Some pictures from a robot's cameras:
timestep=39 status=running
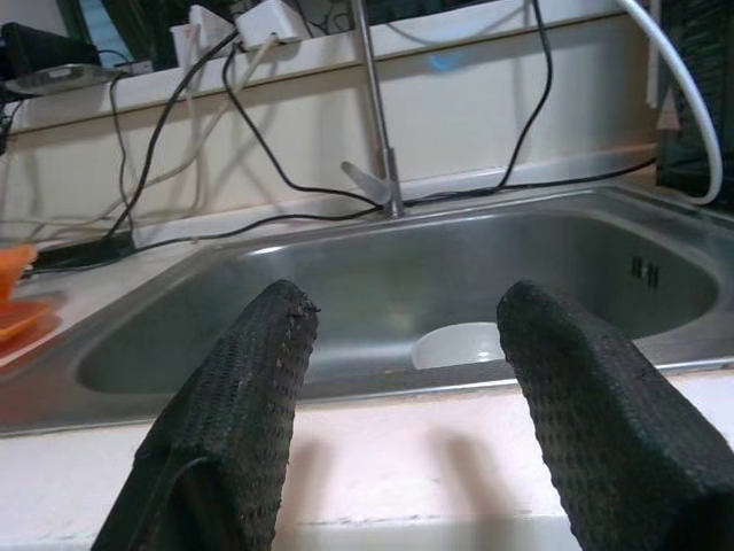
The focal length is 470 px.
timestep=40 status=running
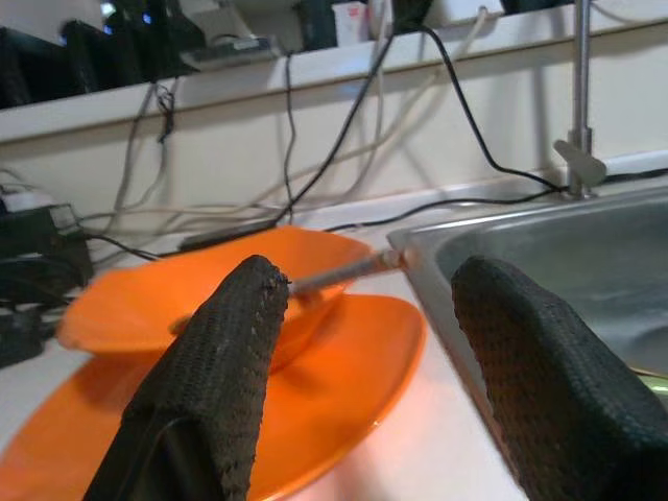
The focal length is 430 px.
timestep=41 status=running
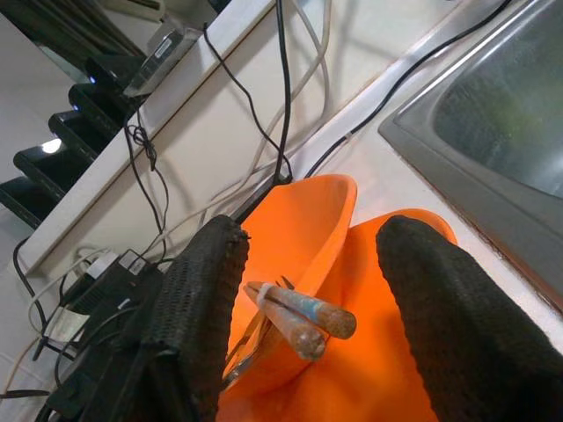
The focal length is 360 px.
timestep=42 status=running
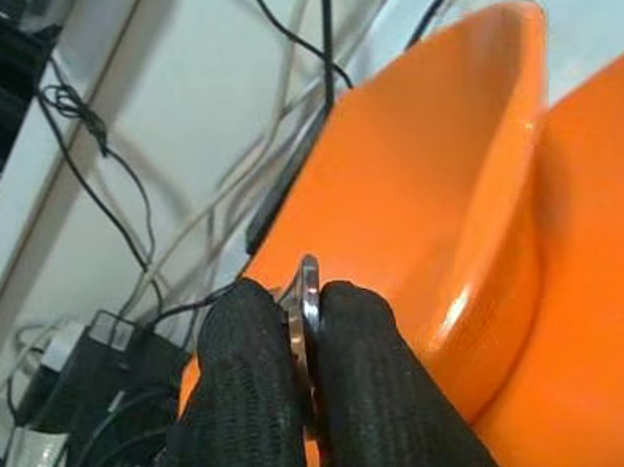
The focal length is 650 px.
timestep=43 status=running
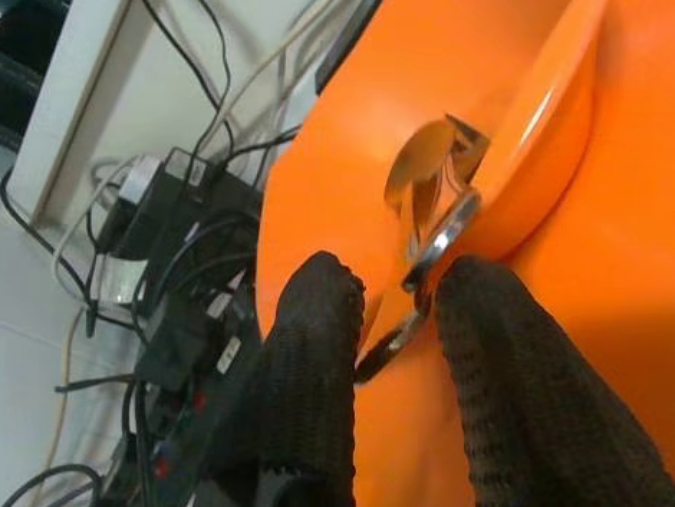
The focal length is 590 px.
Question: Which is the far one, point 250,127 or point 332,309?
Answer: point 250,127

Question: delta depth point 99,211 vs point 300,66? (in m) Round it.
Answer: around 0.10 m

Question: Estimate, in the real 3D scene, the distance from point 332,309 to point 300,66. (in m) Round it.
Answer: around 0.49 m

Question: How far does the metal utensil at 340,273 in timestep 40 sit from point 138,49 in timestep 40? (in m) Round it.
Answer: around 0.59 m

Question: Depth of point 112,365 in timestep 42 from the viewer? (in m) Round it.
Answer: around 0.55 m

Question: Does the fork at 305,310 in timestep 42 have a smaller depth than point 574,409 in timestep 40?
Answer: nope

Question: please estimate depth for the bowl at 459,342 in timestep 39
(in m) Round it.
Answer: around 0.55 m

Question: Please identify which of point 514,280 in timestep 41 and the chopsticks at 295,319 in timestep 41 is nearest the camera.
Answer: the chopsticks at 295,319 in timestep 41

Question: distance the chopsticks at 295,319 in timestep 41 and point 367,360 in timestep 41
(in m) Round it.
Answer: around 0.08 m

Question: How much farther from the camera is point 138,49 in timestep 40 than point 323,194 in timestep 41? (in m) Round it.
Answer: 0.35 m

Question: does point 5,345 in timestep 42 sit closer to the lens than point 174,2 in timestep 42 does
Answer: nope

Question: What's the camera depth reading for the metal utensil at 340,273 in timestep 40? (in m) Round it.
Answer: around 0.18 m

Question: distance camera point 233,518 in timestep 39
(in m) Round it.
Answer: around 0.06 m

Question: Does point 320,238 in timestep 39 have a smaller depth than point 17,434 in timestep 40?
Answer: nope

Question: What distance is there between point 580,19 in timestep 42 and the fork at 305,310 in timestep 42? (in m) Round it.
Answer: around 0.25 m

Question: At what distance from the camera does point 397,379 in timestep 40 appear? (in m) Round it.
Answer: around 0.22 m

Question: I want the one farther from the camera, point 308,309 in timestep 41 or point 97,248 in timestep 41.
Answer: point 97,248 in timestep 41

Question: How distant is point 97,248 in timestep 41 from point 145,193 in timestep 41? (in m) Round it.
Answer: around 0.18 m

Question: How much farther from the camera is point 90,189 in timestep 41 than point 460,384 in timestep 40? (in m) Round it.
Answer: 0.35 m

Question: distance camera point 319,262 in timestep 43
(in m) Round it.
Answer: around 0.10 m

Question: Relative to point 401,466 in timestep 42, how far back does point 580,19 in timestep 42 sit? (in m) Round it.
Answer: around 0.23 m

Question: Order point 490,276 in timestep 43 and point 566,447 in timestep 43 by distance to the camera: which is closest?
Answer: point 566,447 in timestep 43

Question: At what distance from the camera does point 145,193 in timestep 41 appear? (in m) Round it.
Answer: around 0.57 m

